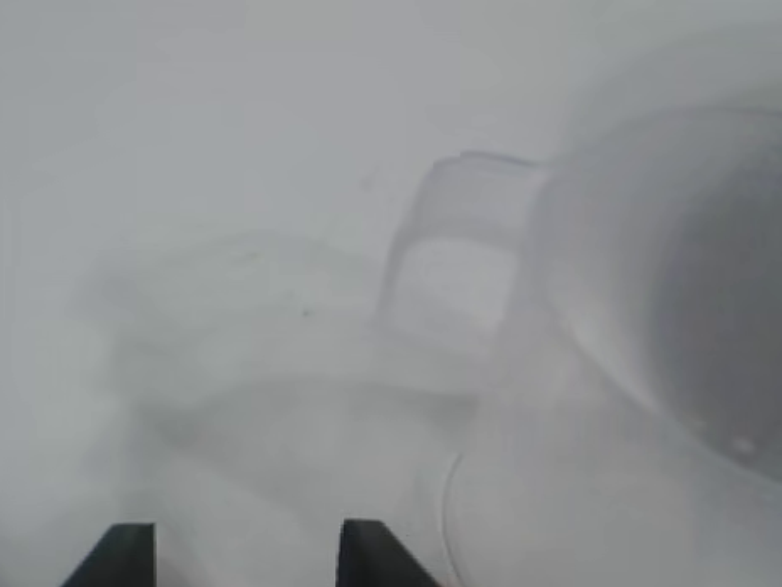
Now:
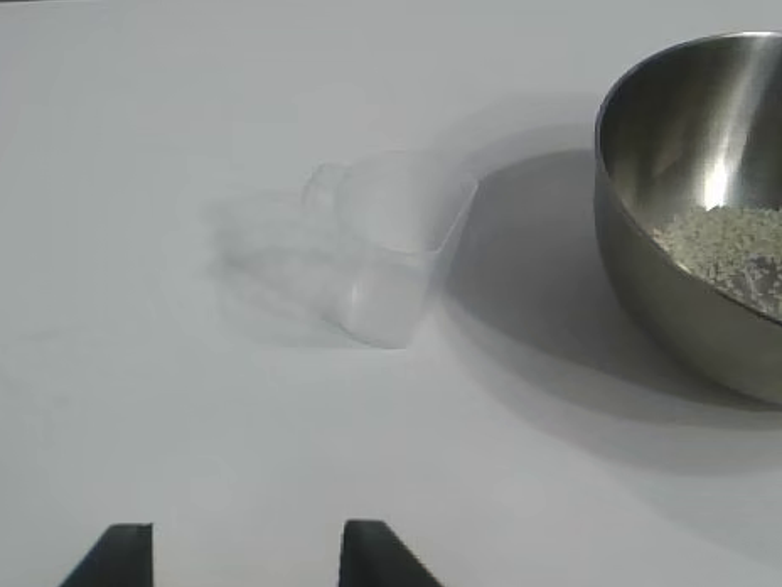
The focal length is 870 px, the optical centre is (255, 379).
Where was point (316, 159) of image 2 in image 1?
[349, 201]
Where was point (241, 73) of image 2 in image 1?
[179, 38]
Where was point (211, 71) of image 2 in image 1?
[119, 36]
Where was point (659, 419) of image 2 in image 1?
out of view
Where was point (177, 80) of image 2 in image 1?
[52, 53]
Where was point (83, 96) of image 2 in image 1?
out of view
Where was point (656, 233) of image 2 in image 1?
out of view
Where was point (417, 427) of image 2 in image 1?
out of view
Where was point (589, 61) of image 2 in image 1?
out of view
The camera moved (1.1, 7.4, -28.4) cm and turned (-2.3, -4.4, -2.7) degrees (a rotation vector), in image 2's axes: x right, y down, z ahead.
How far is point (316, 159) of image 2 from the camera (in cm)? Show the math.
Match in image 1: (349, 201)
Lens distortion: small
Without the rotation = (349, 201) rotated by (2.3, 4.4, 2.7) degrees = (428, 168)
Shift in x = 428 - 316 = 112 px
Pixels from centre = 428 - 255 = 173 px
Depth = (focal length * move right - pixels from centre * move ahead) / shift = (870 * 1.1 - 173 * (-28.4)) / 112 = (957 - (-4913.2)) / 112 = 5870.2 / 112 = 52.4 cm
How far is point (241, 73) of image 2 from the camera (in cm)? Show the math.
Match in image 1: (179, 38)
Lens distortion: small
Without the rotation = (179, 38) rotated by (2.3, 4.4, 2.7) degrees = (262, -4)
Shift in y = -4 - 73 = -77 px
Pixels from centre = -4 - 379 = -383 px
Depth = (focal length * move down - pixels from centre * move ahead) / shift = (870 * 7.4 - (-383) * (-28.4)) / (-77) = (6438 - 10877.2) / (-77) = -4439.2 / (-77) = 57.7 cm
